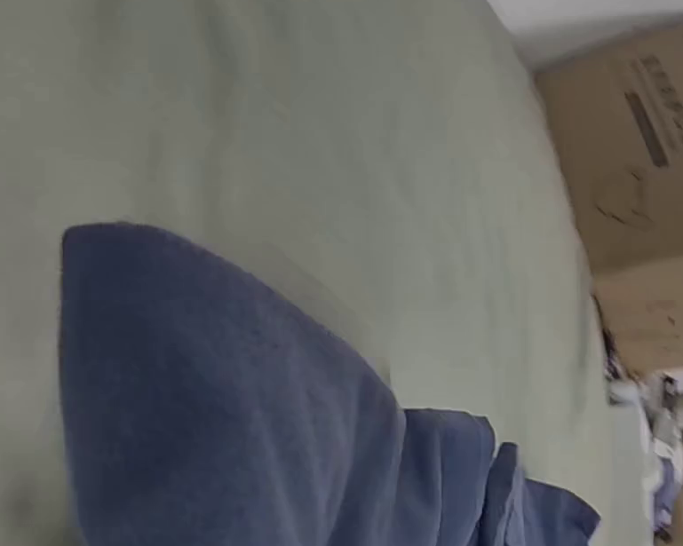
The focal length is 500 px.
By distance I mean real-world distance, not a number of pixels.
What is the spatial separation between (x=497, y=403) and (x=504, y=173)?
11.13 inches

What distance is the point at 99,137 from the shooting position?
5.77 inches

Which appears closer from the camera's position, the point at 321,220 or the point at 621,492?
the point at 321,220

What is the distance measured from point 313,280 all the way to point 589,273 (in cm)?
83.4

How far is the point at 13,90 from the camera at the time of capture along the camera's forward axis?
0.416 ft

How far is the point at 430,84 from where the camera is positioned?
42.2cm

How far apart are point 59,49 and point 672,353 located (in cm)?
131.3

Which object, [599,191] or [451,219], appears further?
[599,191]

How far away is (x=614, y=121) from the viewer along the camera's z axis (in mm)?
1002

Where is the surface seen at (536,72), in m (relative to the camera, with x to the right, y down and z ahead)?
(0.500, -0.525, 1.202)

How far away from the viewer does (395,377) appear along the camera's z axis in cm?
24.1

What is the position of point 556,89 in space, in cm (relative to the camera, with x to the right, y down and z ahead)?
(52.0, -46.0, 113.8)

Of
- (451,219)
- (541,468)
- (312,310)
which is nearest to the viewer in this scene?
(312,310)

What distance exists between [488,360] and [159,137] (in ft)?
0.88

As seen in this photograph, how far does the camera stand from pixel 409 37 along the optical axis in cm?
42.8

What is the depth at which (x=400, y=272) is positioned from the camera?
27.3cm

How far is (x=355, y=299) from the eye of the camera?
0.23 metres

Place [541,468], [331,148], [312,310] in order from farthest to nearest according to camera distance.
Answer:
[541,468], [331,148], [312,310]

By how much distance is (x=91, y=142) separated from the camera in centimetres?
14.4

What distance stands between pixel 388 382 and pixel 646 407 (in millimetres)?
1272

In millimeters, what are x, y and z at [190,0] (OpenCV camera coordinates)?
(-59, -127, 206)

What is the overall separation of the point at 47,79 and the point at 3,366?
0.305ft
